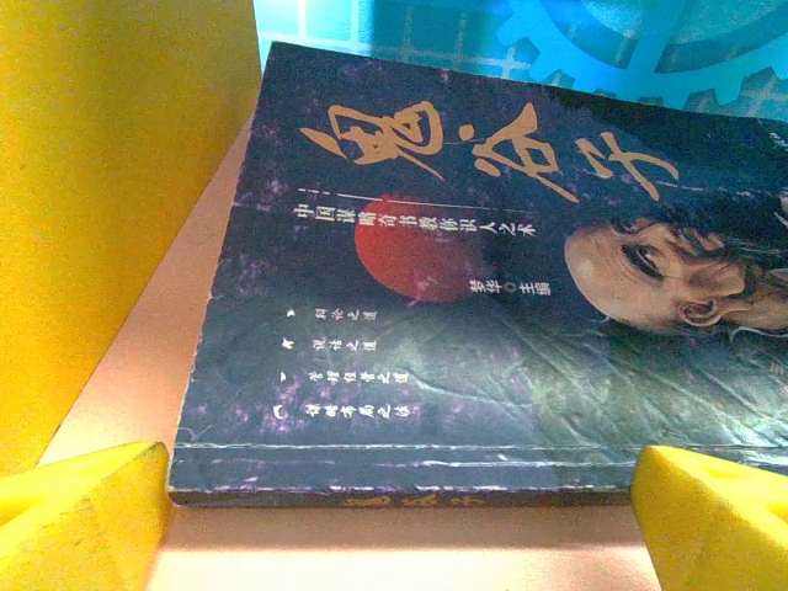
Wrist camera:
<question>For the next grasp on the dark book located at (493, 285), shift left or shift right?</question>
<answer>right</answer>
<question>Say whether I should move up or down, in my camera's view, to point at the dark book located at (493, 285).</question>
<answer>up</answer>
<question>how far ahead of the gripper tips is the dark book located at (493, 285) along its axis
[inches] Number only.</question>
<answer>1.7</answer>
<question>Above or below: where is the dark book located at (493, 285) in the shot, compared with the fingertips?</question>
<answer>above</answer>
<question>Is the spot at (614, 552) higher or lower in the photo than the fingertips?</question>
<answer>lower</answer>
